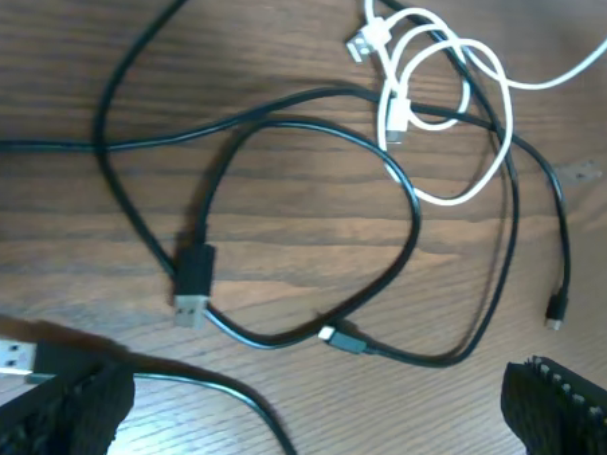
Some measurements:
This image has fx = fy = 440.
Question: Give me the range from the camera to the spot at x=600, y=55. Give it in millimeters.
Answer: 368mm

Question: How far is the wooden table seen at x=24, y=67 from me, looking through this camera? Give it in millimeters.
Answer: 167mm

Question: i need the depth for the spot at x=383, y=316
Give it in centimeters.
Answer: 23.7cm

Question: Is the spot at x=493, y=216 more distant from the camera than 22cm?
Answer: Yep

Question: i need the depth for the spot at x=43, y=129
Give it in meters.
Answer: 0.168m

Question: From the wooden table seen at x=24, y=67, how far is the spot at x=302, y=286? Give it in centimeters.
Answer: 14.5cm

